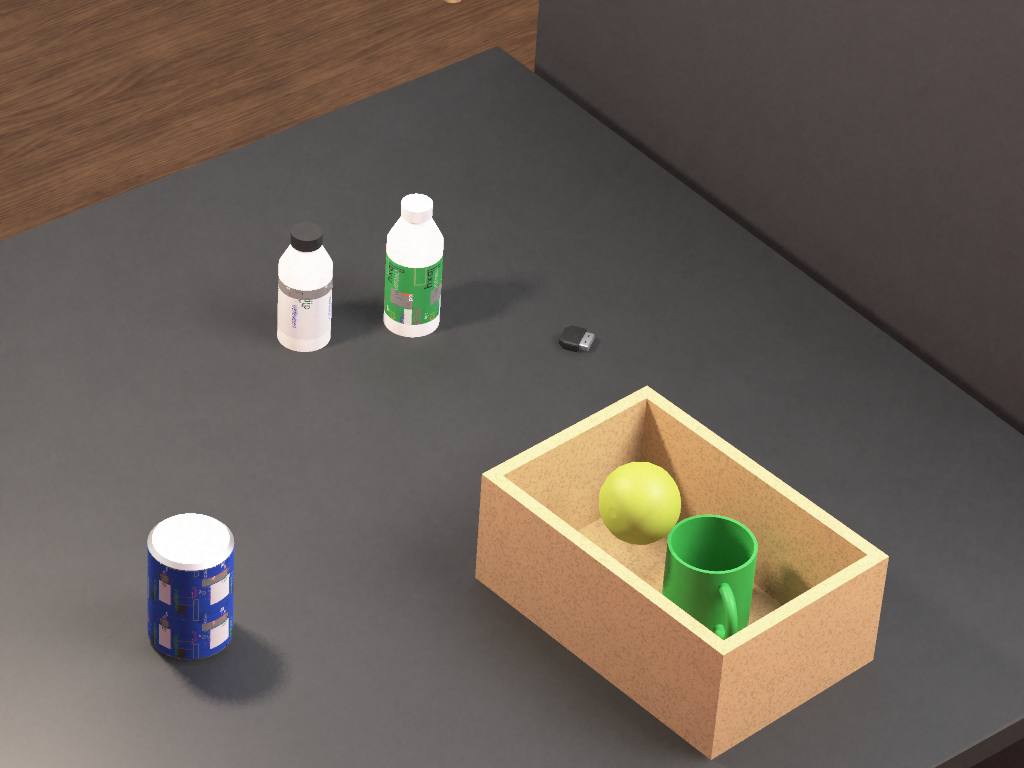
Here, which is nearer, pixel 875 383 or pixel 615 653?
pixel 615 653

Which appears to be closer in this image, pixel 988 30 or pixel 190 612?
pixel 190 612

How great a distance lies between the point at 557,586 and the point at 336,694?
0.700 feet

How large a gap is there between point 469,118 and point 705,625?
0.832 meters

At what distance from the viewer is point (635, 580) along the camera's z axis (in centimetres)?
326.1

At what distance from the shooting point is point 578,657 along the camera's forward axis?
3.360m

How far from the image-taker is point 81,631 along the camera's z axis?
3351 millimetres

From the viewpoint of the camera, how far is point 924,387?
12.096ft

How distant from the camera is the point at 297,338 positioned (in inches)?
144.40

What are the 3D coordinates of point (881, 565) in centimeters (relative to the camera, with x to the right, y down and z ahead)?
(31.7, 15.5, 330.3)

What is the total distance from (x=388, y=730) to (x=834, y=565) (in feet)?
1.359

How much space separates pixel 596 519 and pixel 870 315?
501mm

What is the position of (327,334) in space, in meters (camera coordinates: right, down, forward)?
(-0.176, -0.047, 3.682)

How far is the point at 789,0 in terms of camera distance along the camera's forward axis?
378.8cm

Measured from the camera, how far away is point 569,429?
3.416 metres

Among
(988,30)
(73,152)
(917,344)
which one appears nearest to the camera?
(988,30)

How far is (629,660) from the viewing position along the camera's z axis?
330.1cm
